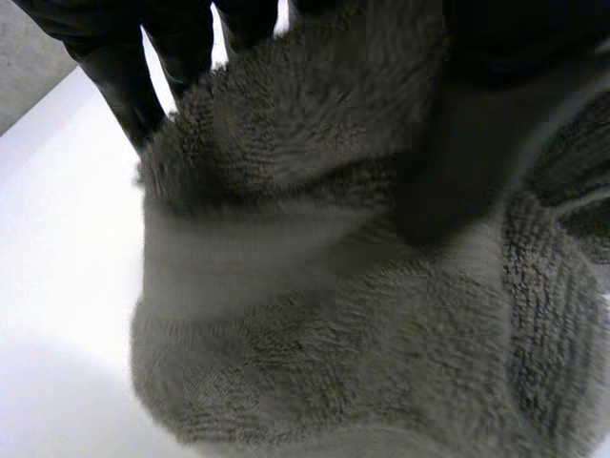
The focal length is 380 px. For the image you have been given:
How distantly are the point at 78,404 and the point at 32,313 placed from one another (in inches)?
3.40

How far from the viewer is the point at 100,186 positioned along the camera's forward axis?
0.32 m

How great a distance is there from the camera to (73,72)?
0.58 metres

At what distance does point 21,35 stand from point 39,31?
0.088ft

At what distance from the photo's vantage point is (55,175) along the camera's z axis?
36.2 centimetres

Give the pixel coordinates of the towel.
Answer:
(315, 315)

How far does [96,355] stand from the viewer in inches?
8.69

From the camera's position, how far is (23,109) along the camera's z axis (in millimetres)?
546

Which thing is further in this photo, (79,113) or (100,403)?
(79,113)

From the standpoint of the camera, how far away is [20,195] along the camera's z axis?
36.5cm

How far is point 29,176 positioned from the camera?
38.5cm

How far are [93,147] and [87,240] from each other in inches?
5.26

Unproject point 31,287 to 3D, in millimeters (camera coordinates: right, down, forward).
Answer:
(-198, 40, 268)

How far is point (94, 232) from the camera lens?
28.1 centimetres

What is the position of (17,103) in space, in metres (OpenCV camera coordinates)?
(-0.420, -0.187, 0.540)

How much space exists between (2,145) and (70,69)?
0.565 ft

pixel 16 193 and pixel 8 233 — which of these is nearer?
pixel 8 233

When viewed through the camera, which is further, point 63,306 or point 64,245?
point 64,245
